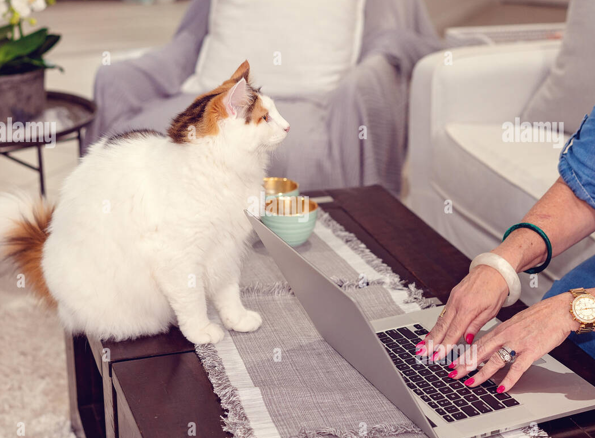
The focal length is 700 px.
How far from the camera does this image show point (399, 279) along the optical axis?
118 centimetres

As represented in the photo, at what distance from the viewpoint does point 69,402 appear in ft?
5.10

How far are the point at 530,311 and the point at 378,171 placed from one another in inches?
53.6

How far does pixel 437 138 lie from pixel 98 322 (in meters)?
1.37

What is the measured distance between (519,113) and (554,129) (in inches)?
6.5

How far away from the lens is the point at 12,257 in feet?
3.78

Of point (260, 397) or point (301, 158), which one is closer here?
point (260, 397)

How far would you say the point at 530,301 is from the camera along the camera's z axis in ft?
5.72

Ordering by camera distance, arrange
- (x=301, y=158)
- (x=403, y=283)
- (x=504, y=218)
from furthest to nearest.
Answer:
(x=301, y=158), (x=504, y=218), (x=403, y=283)

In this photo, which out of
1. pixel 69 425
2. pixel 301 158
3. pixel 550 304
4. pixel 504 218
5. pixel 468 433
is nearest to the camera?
pixel 468 433

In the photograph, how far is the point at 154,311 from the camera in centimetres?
101

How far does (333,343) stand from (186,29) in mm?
2069

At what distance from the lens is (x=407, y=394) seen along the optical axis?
0.79 m

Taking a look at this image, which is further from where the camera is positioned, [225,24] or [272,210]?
[225,24]

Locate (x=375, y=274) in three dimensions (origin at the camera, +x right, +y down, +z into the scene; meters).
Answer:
(0.13, 0.10, 1.20)

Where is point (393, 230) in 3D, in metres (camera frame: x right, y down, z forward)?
(0.19, 0.02, 1.37)

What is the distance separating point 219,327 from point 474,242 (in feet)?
3.73

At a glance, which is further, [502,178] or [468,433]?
[502,178]

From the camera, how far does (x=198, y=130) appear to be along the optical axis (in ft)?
3.29

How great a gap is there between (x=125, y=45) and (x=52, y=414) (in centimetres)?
432

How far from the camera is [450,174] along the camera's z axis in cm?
203

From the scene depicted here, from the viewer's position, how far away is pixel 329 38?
8.07ft

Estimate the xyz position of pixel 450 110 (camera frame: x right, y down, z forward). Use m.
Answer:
(0.46, -0.33, 2.14)
